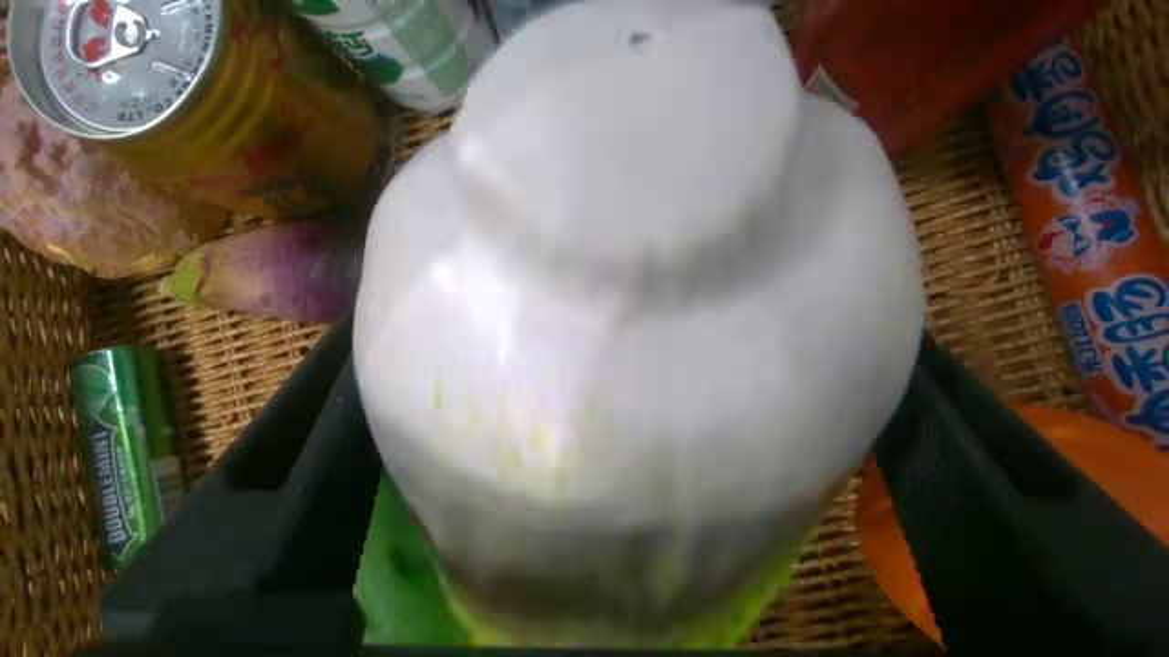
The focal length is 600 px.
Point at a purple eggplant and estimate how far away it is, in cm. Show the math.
Position in the image: (274, 274)
Edge pixels: (258, 314), (264, 227)
Size in the image = √((264 − 258)² + (314 − 227)²) = 87 px
Real size ≈ 3.2 cm
Depth = focal length × real size ÷ size in the image = 600 × 3.2 ÷ 87 = 22.1 cm
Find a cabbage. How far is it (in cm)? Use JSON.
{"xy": [629, 312], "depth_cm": 6.5}
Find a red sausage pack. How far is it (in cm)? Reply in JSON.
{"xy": [1096, 274], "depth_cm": 17.2}
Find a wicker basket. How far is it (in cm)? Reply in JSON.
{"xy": [53, 603], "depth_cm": 20.5}
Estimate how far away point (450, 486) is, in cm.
7.3
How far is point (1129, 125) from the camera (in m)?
0.175
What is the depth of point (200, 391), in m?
0.239
